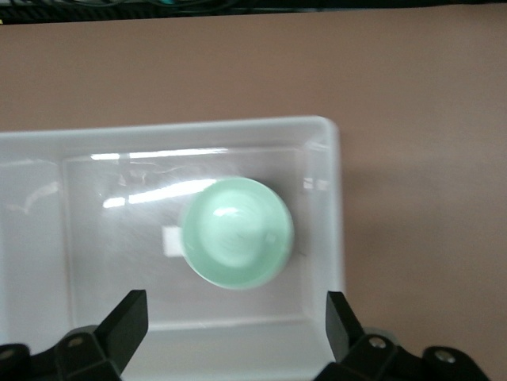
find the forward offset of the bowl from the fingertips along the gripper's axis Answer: 208 mm.
